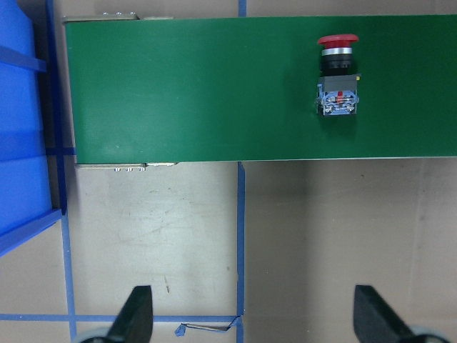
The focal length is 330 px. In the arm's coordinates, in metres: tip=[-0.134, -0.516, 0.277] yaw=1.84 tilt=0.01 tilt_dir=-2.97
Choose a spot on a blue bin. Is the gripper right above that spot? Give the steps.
Blue bin: at (27, 212)
Spot straight below the gripper: (241, 194)
Error right in the picture: about -0.252 m
Error up in the picture: about -0.007 m
Picture right, in the arm's axes = (cos(yaw), sin(yaw)) = (cos(1.84), sin(1.84)) = (-0.266, 0.964)
Picture up, in the arm's axes = (-sin(yaw), cos(yaw)) = (-0.964, -0.266)
Move = error right * picture right + error up * picture up = -0.252 * (-0.266, 0.964) + (-0.007) * (-0.964, -0.266) = (0.074, -0.241) m
Target = tip + move = (-0.134, -0.516) + (0.074, -0.241) = (-0.060, -0.757) m
Length of the move = sqrt(0.074^2 + (-0.241)^2) = 0.252 m
Lined up (within 0.02 m)? 0.252 >= 0.02, so no
